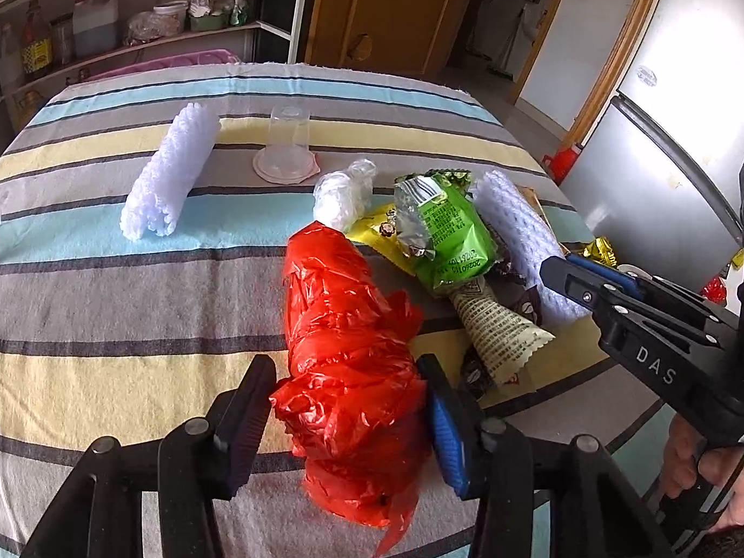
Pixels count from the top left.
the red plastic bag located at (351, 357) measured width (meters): 0.05
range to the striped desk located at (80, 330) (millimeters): 121
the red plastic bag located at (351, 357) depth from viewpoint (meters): 0.10
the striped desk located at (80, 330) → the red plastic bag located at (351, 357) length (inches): 5
